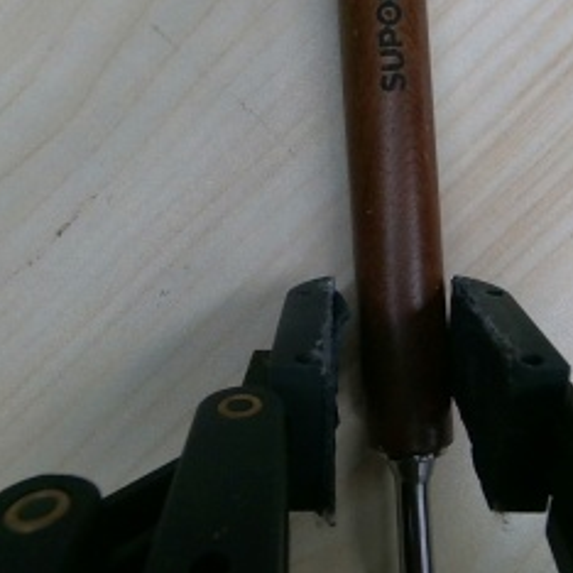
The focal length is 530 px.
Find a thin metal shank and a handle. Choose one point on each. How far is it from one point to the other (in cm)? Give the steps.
Thin metal shank: pixel (417, 520), depth ≈ 9.0 cm
Handle: pixel (402, 216), depth ≈ 9.1 cm
Offset across the image ≈ 5.2 cm
Depth offset = 9.1 − 9.0 = 0.1 cm
Distance = √(offset across the image² + depth offset²) = √(5.2² + 0.1²) = 5.2 cm
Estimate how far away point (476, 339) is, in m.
0.083
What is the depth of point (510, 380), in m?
0.071
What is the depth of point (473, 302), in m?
0.086
